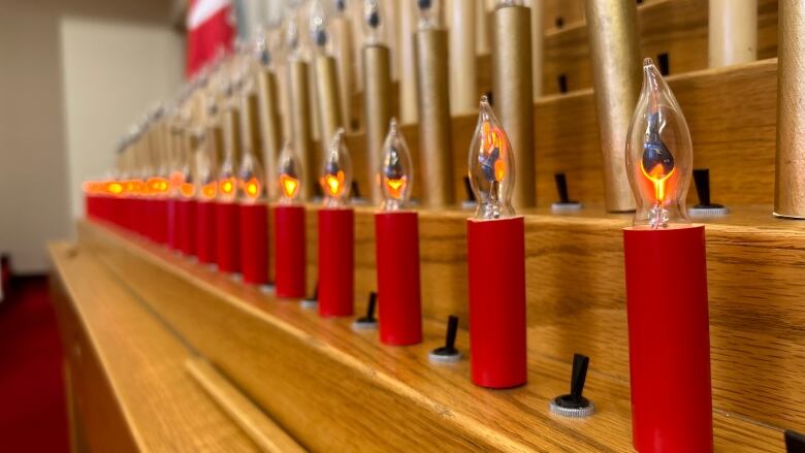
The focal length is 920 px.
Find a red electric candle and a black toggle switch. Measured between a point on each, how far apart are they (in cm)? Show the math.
Red electric candle: at (495, 261), depth ~ 45.5 cm
Black toggle switch: at (575, 394), depth ~ 44.4 cm
Difference in the image plane ~ 7.4 cm
Depth difference = 45.5 - 44.4 = 1.1 cm
Straight-line distance = sqrt(difference in the image plane**2 + depth difference**2) = sqrt(7.4**2 + 1.1**2) = 7.5 cm
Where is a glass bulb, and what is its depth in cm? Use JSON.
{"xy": [657, 155], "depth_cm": 40.1}
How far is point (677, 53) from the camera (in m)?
0.634
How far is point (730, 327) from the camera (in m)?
0.426
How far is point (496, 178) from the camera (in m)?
0.469
